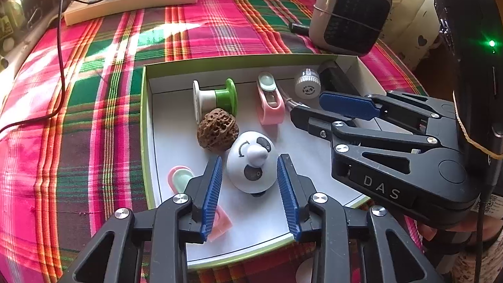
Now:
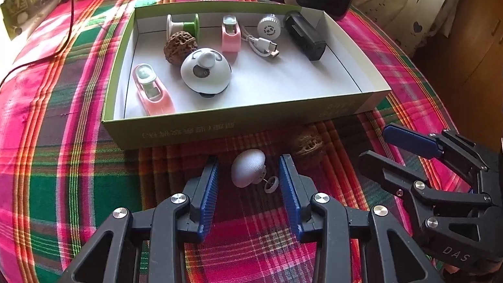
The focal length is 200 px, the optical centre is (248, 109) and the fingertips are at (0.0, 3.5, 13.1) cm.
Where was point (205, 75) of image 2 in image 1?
[258, 176]
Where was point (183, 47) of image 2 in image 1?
[224, 135]
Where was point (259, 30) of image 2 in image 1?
[297, 90]
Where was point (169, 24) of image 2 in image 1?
[197, 95]
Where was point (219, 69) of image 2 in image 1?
[270, 163]
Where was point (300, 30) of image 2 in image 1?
[338, 85]
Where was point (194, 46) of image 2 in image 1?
[235, 130]
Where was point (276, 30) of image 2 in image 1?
[316, 89]
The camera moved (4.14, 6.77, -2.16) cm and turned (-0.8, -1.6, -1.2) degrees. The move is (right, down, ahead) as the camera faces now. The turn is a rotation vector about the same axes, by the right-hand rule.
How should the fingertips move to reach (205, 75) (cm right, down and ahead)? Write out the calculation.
Match in image 1: (258, 176)
Lens distortion: small
Corrected for the turn = (258, 176) rotated by (0.8, 1.6, 1.2) degrees = (262, 173)
Shift in y = 173 - 75 = 98 px
Pixels from centre = 173 - 109 = 64 px
Depth = (focal length · move down - pixels from centre · move ahead) / shift = (200 · 6.77 - 64 · (-2.16)) / 98 = (1354 - (-138.24)) / 98 = 1492.24 / 98 = 15.2 cm
Right of the camera ≈ -3.4 cm
Down from the camera ≈ -2.7 cm
From the fingertips = (right, down, depth) - fingertips = (-3.4, -2.7, 15.2) - (0.0, 3.5, 13.1) = (-3.4, -6.2, 2.1) cm
If I closed now, would that point be between the fingertips? no
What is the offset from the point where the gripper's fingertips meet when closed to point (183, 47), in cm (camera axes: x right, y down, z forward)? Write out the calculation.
Match in image 1: (224, 135)
Lens distortion: small
Corrected for the turn = (224, 135) rotated by (0.8, 1.6, 1.2) degrees = (229, 132)
Shift in y = 132 - 47 = 85 px
Pixels from centre = 132 - 109 = 23 px
Depth = (focal length · move down - pixels from centre · move ahead) / shift = (200 · 6.77 - 23 · (-2.16)) / 85 = (1354 - (-49.68)) / 85 = 1403.68 / 85 = 16.5 cm
Right of the camera ≈ -5.8 cm
Down from the camera ≈ -5.5 cm
From the fingertips = (right, down, depth) - fingertips = (-5.8, -5.5, 16.5) - (0.0, 3.5, 13.1) = (-5.8, -9.0, 3.4) cm
If I closed now, would that point be between the fingertips? no
